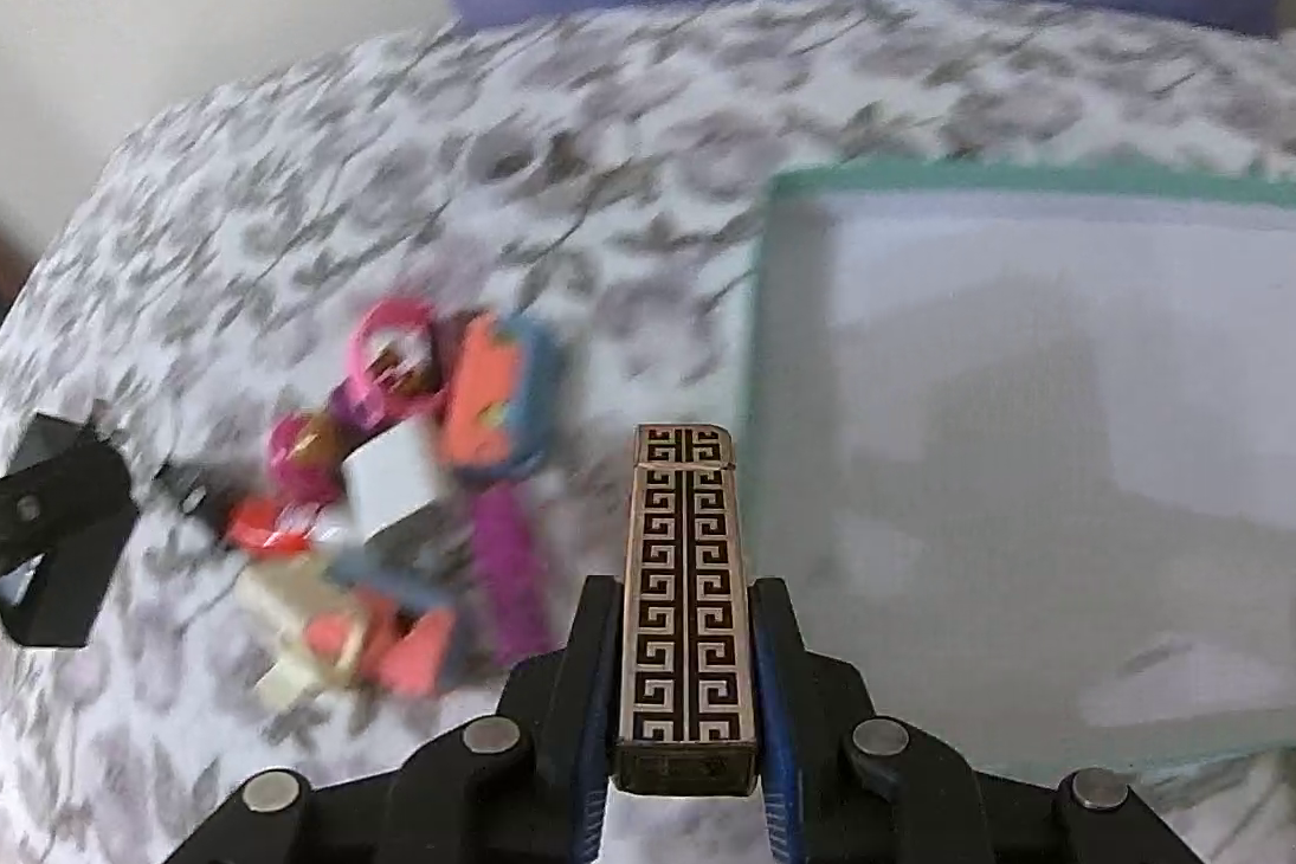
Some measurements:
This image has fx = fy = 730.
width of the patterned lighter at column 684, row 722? 0.7 inches
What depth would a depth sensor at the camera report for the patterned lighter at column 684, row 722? 3.4 inches
